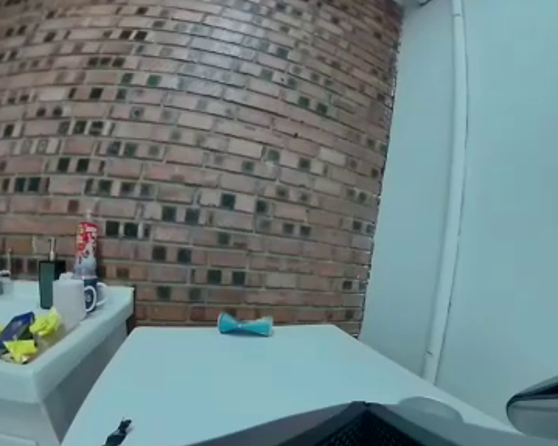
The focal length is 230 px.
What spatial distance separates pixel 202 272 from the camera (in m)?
0.763

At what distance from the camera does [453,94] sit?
63.5cm

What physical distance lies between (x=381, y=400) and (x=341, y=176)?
30.55 inches

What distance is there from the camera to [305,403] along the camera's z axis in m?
0.293

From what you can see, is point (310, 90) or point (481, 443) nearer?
point (481, 443)

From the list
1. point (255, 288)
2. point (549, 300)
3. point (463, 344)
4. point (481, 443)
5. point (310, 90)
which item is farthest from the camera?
point (310, 90)

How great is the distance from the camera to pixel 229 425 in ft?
0.805

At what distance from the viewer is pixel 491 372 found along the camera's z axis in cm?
31.0

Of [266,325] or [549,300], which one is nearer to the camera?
[549,300]

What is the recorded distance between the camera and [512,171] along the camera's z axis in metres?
0.399

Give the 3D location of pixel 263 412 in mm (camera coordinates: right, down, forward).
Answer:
(-42, 260, 273)

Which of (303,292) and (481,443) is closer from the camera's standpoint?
(481,443)

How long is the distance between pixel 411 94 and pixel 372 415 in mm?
1127

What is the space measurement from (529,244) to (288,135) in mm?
802

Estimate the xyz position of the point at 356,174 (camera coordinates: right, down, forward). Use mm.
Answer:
(293, -200, 911)

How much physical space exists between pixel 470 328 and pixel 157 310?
0.914 m

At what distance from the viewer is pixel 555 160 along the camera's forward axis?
294mm

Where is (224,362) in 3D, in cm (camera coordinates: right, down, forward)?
(-12.3, 26.4, 42.7)

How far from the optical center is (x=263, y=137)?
0.840 meters

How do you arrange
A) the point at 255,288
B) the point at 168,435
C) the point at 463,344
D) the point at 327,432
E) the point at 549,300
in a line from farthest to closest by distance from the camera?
the point at 255,288 → the point at 463,344 → the point at 549,300 → the point at 168,435 → the point at 327,432

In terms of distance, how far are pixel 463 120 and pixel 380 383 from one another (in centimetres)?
76.3

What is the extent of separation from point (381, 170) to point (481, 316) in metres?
0.712

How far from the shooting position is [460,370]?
0.390 meters
